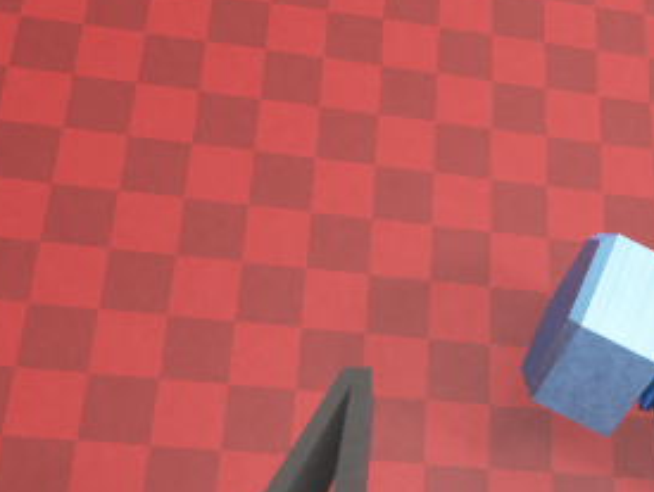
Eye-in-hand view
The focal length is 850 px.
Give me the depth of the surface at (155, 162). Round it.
It's 0.17 meters away.
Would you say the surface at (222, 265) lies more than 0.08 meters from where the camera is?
Yes
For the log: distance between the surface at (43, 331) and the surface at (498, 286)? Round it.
About 0.08 meters.
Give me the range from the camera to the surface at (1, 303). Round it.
Approximately 0.16 meters.
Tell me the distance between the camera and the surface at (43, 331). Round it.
Roughly 0.16 meters from the viewpoint.
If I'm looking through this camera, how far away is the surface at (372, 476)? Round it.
Around 0.15 meters.
